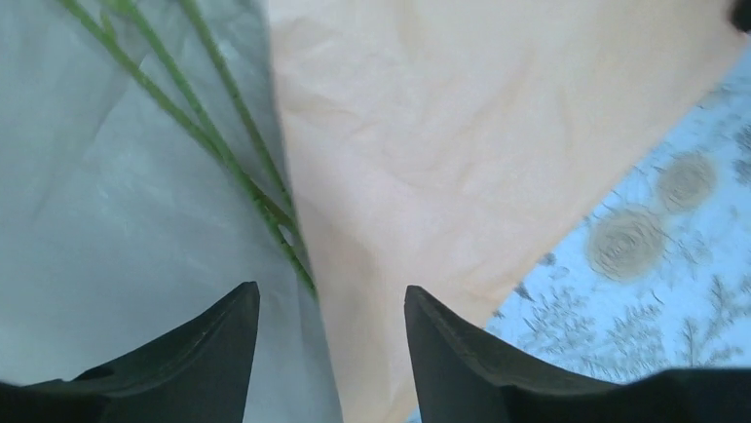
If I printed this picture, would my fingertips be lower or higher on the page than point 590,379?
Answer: higher
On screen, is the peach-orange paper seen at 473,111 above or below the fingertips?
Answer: above
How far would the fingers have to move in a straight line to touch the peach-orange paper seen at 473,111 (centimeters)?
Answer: 11.9 centimeters
